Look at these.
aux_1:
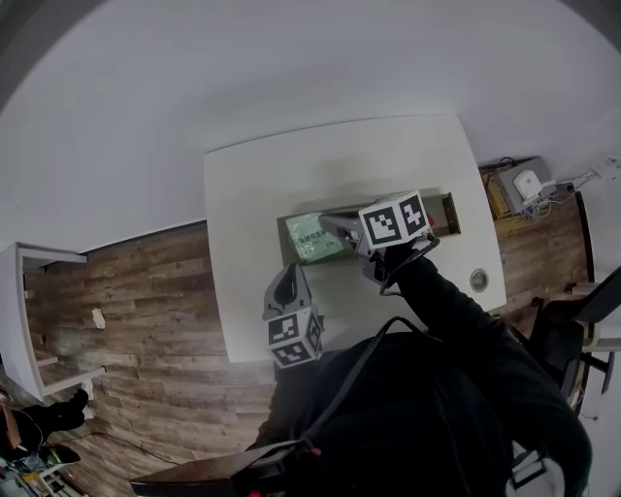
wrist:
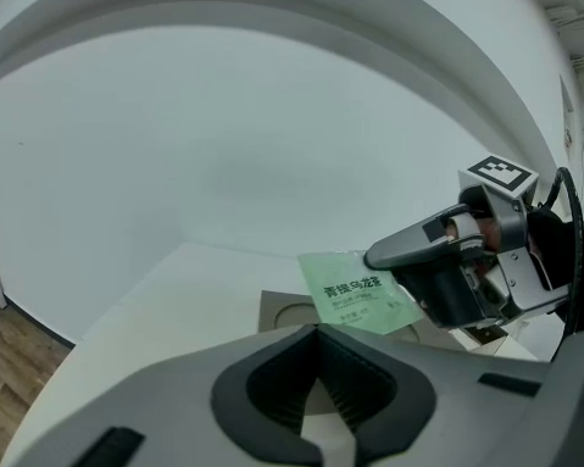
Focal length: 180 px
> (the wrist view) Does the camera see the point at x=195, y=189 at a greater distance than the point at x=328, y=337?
yes
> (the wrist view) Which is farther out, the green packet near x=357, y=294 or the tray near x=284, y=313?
the tray
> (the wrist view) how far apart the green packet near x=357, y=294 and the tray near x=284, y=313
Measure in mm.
88 mm
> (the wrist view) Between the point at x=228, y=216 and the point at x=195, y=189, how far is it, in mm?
104 mm
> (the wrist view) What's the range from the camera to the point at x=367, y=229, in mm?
492 mm
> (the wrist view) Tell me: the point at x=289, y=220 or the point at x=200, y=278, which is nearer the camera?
the point at x=200, y=278
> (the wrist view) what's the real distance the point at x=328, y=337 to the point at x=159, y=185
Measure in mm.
511 mm
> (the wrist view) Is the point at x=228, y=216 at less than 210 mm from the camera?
no
